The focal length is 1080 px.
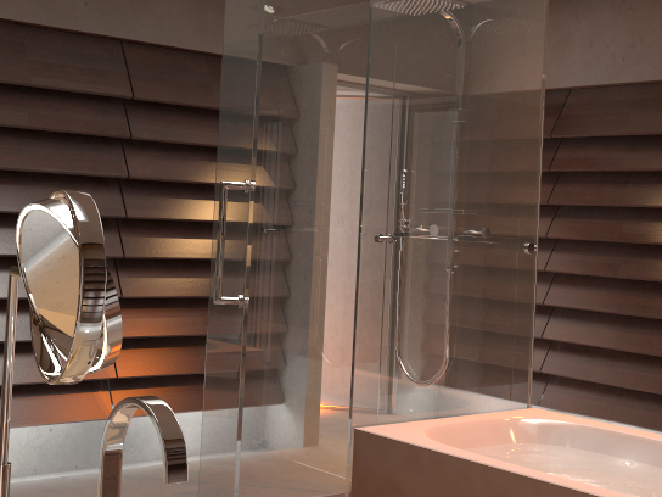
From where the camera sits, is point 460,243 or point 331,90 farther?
point 331,90

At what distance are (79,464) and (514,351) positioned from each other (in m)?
2.32

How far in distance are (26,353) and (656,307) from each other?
3095 millimetres

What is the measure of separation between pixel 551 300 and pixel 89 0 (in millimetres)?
2947

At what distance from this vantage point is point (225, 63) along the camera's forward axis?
4150 millimetres

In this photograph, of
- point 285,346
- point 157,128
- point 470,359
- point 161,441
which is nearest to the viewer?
point 161,441

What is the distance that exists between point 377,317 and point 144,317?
6.43 ft

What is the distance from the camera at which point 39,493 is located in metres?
4.55

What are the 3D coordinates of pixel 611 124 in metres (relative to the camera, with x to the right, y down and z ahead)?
(1.52, -0.67, 5.74)

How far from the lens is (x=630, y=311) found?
18.4ft

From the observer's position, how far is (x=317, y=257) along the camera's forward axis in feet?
15.1

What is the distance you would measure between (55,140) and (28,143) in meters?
0.13

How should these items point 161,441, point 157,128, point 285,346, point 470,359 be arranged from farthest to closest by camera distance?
point 157,128 → point 285,346 → point 470,359 → point 161,441

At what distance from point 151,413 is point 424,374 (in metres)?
2.63

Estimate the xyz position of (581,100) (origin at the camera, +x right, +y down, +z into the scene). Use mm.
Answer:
(1417, -836, 6021)

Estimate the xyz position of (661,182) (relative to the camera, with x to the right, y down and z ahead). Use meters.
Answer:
(1.72, -0.34, 5.54)

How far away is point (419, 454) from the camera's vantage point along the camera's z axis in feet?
11.0

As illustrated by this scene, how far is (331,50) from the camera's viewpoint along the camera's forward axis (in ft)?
15.1

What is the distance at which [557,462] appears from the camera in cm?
360

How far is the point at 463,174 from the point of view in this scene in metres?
3.87

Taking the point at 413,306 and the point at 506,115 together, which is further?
the point at 506,115

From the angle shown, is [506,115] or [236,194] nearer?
[236,194]

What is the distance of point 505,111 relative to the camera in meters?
4.00
